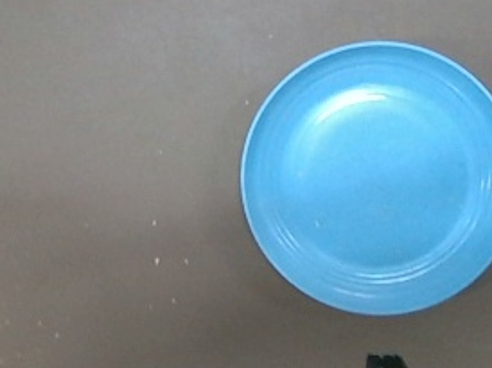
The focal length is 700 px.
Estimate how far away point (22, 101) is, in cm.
55.5
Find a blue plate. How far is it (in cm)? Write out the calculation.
Position in the image: (383, 164)
Opposite edges: (380, 42), (380, 313)
Size in pixels = 313 - 42 = 271 px
Physical size: about 19.9 cm
Distance from the camera = focal length * physical size / size in pixels = 700 * 19.9 / 271 = 51.4 cm
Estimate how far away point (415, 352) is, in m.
0.526
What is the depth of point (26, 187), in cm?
55.7
